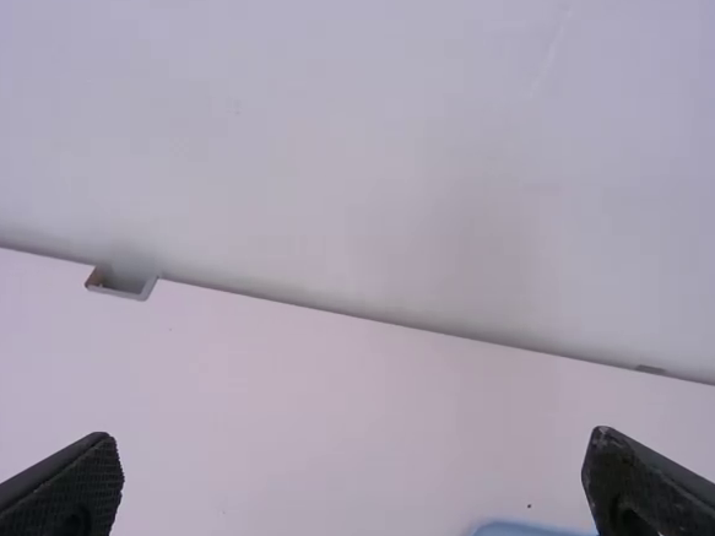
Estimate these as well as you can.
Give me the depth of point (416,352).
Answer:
roughly 19.2 inches
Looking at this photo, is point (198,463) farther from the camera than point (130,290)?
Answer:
no
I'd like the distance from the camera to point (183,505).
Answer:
roughly 14.0 inches
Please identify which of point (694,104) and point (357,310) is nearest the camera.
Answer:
point (694,104)
